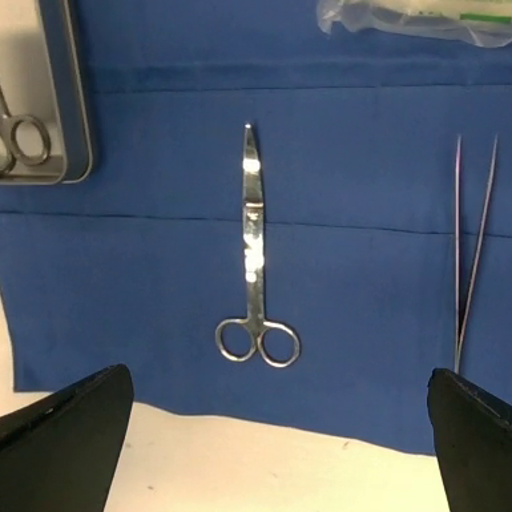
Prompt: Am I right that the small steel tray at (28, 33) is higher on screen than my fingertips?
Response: Yes.

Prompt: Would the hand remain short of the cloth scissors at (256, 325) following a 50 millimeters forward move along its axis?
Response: Yes.

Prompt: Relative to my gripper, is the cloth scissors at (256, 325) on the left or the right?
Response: left

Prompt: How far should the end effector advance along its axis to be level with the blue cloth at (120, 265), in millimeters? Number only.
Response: 145

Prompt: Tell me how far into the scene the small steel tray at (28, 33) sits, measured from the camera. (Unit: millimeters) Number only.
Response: 277

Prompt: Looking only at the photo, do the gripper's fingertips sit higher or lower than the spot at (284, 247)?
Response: Lower.

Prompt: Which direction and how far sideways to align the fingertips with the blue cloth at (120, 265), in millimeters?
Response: 102 to the left

